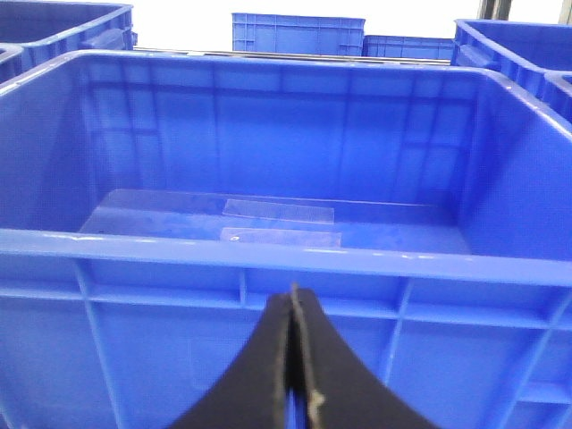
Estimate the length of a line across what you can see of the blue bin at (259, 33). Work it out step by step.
True size: about 42.0 cm
Edges: (232, 31), (363, 37)
Size in pixels = sqrt((363 - 232)^2 + (37 - 31)^2) = 131 px
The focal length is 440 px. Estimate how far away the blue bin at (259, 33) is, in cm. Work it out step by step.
Depth = focal length * true size / size in pixels = 440 * 42.0 / 131 = 141.1 cm
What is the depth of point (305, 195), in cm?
51.8
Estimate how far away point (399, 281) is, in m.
0.186
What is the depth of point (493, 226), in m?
0.402
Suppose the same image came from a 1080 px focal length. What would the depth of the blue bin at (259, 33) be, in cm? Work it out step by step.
Depth = focal length * true size / size in pixels = 1080 * 42.0 / 131 = 346.3 cm
